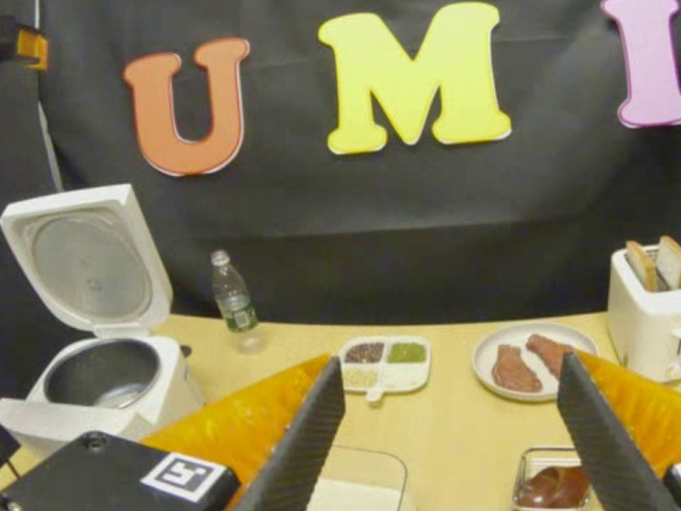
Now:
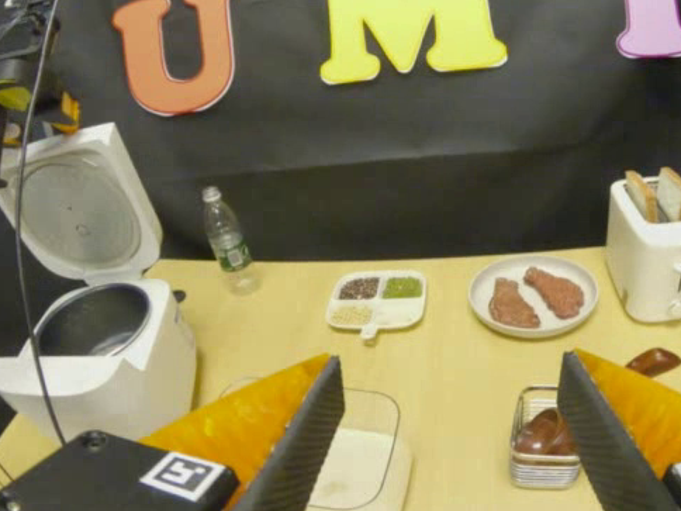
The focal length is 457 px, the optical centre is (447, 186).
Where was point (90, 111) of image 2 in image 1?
[101, 165]
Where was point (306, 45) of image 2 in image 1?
[314, 113]
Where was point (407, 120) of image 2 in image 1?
[412, 190]
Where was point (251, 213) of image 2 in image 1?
[258, 277]
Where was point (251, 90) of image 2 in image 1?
[259, 156]
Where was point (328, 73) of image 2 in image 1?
[336, 143]
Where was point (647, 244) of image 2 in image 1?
[647, 311]
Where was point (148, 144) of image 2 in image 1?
[158, 204]
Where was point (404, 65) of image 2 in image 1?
[410, 136]
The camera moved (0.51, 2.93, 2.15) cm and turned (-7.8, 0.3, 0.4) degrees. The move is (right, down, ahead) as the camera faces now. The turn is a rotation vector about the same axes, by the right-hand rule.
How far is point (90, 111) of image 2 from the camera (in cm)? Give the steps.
Match in image 1: (101, 165)
Lens distortion: too large to triangulate
Depth by eye ≈ 76.6 cm
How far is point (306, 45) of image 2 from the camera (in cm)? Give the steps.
Match in image 1: (314, 113)
Lens distortion: too large to triangulate
Depth by eye ≈ 80.1 cm
